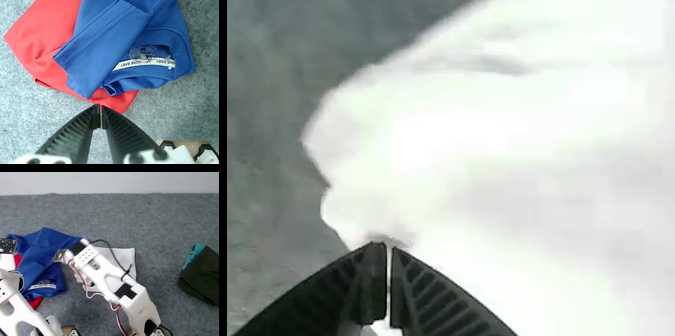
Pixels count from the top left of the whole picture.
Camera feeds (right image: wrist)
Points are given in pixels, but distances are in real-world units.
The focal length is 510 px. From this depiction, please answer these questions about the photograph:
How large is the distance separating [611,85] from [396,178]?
6.7cm

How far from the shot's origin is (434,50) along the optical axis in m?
0.134

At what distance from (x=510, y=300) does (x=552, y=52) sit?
0.292 ft

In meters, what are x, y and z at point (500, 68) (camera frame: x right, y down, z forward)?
(0.013, -0.026, 0.136)

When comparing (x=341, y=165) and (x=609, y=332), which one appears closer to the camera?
(x=341, y=165)

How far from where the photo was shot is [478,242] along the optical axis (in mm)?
165

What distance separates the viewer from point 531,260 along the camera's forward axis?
0.551 ft

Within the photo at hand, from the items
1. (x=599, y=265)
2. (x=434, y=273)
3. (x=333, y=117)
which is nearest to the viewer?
(x=434, y=273)

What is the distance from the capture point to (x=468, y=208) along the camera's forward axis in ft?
0.514

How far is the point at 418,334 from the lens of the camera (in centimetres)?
10.0

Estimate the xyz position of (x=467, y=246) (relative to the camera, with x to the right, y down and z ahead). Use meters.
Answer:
(0.005, 0.026, 0.166)

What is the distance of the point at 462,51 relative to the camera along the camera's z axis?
134mm

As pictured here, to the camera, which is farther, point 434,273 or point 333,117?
point 333,117

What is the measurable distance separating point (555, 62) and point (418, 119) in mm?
40

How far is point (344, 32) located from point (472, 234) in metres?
0.074

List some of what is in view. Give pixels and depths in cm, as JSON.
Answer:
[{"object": "white shirt", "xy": [557, 155], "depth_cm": 15.0}]

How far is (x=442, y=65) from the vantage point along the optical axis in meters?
0.136

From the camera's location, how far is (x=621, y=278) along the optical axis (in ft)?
0.574
